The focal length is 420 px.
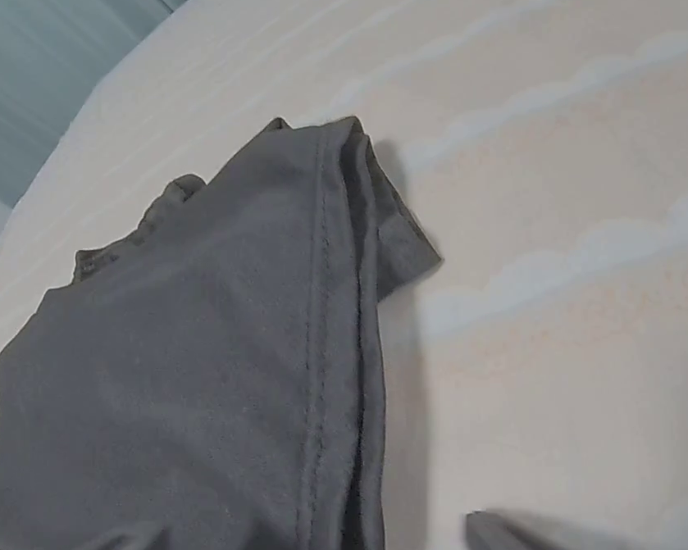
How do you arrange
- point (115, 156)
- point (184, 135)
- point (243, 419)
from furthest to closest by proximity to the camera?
point (115, 156), point (184, 135), point (243, 419)

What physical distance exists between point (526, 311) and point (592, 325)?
0.061 feet

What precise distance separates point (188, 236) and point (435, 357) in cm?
12.4

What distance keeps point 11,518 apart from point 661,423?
31.0 cm

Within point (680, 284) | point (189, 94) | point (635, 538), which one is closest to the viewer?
point (635, 538)

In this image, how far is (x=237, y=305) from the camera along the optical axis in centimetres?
14.5

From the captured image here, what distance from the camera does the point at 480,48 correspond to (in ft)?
0.632

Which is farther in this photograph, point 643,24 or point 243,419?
point 643,24

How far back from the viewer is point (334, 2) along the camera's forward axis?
337 millimetres

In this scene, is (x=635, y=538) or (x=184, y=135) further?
(x=184, y=135)

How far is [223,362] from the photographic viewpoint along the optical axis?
0.138 meters

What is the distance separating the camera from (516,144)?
0.151 metres

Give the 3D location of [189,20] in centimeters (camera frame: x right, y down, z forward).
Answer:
(-32.4, -55.8, 81.5)

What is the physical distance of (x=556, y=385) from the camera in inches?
3.99

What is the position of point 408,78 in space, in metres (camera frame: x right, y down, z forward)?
(0.034, -0.101, 0.211)

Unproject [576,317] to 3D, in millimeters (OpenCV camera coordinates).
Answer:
(63, 11, 108)

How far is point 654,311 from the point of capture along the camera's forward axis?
9.7 centimetres

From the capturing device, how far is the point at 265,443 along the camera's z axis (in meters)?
0.117

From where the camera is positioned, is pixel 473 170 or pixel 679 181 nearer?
pixel 679 181

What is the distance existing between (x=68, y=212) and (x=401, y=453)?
54.7 centimetres

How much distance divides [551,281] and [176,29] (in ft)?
3.317

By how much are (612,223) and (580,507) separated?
3.12 inches

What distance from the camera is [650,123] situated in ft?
0.406
